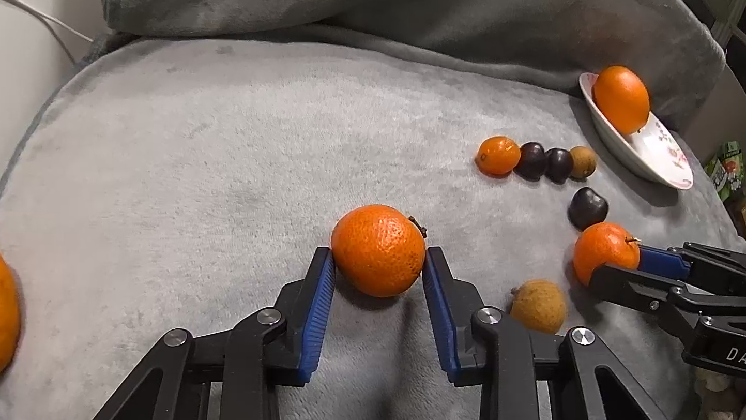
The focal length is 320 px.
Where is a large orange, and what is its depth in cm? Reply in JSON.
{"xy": [378, 246], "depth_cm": 10.6}
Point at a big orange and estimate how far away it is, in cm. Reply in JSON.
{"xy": [619, 92], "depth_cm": 25.1}
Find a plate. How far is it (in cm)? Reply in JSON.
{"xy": [650, 153], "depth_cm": 27.2}
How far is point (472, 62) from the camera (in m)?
0.289
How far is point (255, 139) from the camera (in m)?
0.165
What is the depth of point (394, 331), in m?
0.117
